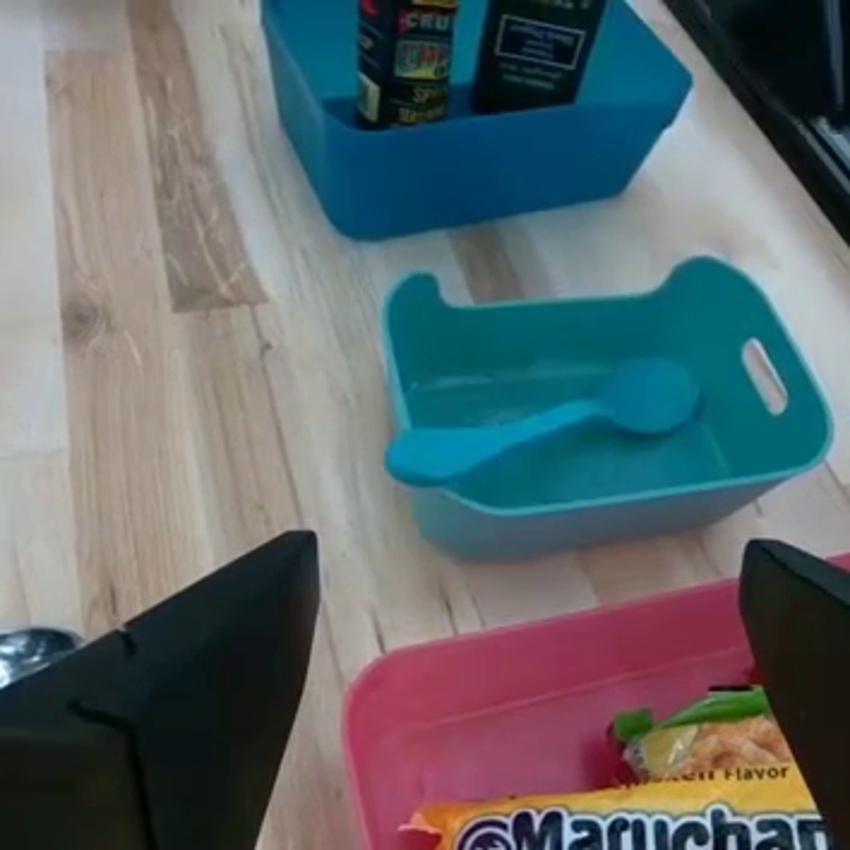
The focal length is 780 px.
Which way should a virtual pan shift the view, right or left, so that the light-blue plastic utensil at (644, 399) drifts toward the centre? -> Right.
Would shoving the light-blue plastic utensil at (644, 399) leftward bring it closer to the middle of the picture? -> Yes.
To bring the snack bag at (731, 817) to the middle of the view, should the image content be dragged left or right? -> Left.
